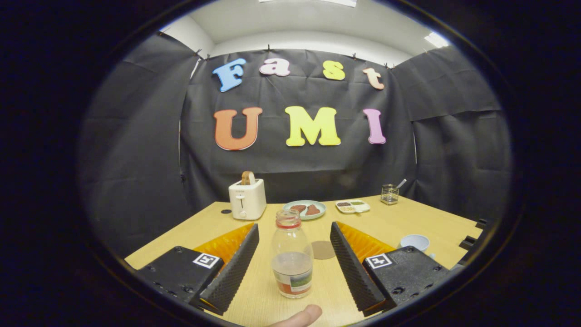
### How far are the white toaster at (248,199) and the plate at (306,203) from each other?
approximately 31.2 centimetres

### Let me know the depth of the small tray at (352,205).
approximately 65.4 centimetres

### How far into the scene is the round brown coaster at (323,250), counting from the camera?
approximately 34.2 centimetres

### the depth at the wooden table at (408,222)?
approximately 40.5 centimetres

### What's farther from the viewpoint: the plate at (306,203) or the white toaster at (248,199)?
the plate

### Give me the range from the camera to point (269,279).
approximately 22.5 centimetres

### At what distance from the camera does point (288,228) appear?
approximately 17.4 centimetres

